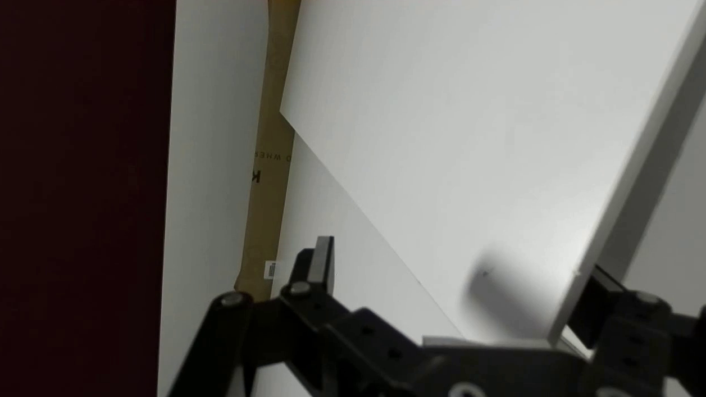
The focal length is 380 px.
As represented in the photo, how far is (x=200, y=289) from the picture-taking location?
136.9 centimetres

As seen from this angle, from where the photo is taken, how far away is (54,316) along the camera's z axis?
139.9 centimetres

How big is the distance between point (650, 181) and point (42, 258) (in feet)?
5.572

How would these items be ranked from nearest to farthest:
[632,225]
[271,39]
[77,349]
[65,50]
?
1. [632,225]
2. [271,39]
3. [65,50]
4. [77,349]

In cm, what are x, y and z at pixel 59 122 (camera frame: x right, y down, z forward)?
(-93.6, -24.4, 121.2)

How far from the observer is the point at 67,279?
1365 mm

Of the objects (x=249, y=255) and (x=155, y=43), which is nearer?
(x=249, y=255)

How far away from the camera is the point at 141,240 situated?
1.361 meters

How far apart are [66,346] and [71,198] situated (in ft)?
1.961

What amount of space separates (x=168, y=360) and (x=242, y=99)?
1027 millimetres

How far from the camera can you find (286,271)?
85.1 cm

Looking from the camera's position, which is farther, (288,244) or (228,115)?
(228,115)

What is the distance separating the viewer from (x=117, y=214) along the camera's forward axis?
4.342 ft

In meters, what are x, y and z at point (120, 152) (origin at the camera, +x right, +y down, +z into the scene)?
(-0.772, -0.153, 1.266)

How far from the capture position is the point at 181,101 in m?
1.147

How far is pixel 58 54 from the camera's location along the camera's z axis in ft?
3.790

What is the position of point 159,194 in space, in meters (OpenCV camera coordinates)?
(-0.669, -0.014, 1.321)

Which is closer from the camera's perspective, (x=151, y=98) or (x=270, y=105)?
(x=270, y=105)

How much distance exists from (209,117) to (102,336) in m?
0.972

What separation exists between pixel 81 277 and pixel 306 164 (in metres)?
1.128

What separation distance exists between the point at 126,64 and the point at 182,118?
25.9 centimetres

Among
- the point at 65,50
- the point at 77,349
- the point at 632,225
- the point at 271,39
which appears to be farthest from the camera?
the point at 77,349

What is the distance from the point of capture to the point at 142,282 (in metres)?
1.409
